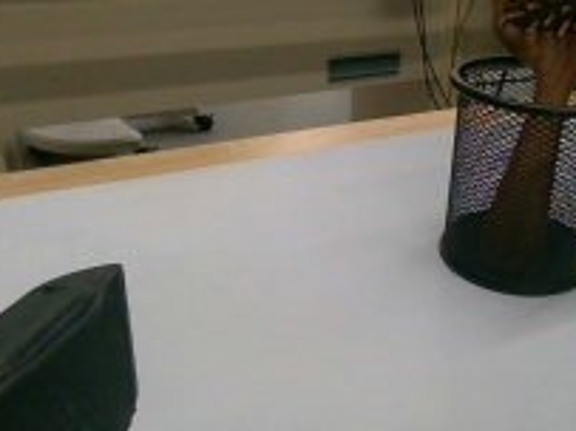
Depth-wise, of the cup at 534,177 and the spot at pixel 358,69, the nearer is the cup at 534,177.
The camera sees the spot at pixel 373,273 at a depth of 318 millimetres.
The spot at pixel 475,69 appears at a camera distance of 308 millimetres.
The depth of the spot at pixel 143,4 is 1375 millimetres.
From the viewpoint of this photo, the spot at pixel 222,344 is 272 millimetres away.
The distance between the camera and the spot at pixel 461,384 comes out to 241 millimetres.
